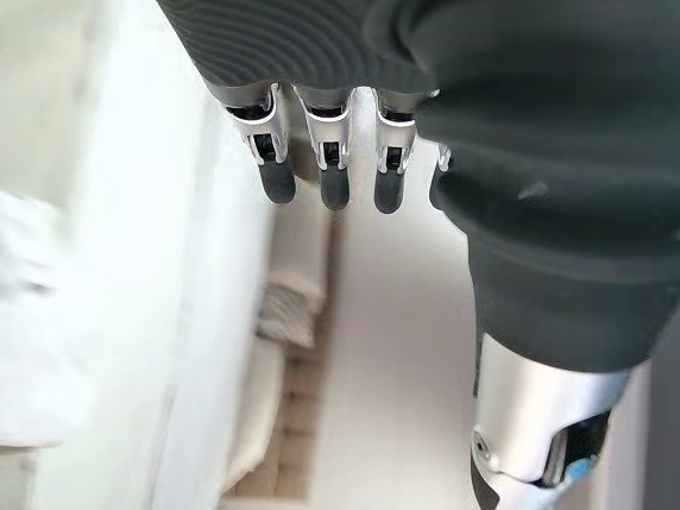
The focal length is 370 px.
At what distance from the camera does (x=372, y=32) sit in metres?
0.065

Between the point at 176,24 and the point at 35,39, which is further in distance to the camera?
the point at 35,39

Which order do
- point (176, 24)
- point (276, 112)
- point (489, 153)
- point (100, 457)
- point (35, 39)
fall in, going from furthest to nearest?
point (100, 457) > point (35, 39) > point (276, 112) > point (176, 24) > point (489, 153)

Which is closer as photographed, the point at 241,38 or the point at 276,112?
the point at 241,38

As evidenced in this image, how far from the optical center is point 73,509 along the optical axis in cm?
63.3

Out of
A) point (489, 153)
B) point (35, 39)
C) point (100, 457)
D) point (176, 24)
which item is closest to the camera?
point (489, 153)

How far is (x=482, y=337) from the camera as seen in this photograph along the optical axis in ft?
0.276

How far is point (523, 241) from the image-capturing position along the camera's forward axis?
0.210ft

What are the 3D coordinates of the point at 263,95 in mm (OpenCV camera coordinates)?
(-22, -45, 113)

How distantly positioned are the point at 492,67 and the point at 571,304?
4.2 cm

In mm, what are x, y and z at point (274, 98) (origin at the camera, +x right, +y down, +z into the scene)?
(-21, -50, 126)

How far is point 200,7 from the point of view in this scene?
76 millimetres

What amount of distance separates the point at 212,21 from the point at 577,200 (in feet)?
0.245

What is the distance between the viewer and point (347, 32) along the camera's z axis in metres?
0.071

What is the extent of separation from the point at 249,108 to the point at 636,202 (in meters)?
0.106

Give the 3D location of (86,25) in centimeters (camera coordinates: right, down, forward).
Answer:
(-33.2, -30.0, 53.5)

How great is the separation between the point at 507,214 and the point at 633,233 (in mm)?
18

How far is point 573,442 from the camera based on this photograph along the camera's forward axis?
77 millimetres

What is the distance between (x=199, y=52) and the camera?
0.089 metres

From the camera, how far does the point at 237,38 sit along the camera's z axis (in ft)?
0.264

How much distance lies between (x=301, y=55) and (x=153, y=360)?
0.887 m

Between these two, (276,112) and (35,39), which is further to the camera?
(35,39)
